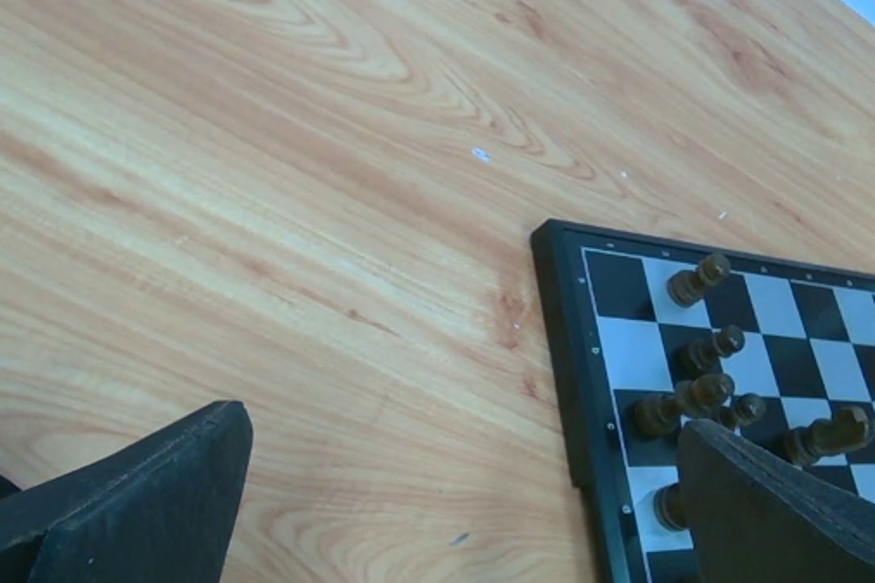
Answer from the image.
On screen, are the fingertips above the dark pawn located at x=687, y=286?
no
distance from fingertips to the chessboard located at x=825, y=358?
0.277 meters
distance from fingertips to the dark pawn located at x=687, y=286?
0.207 meters
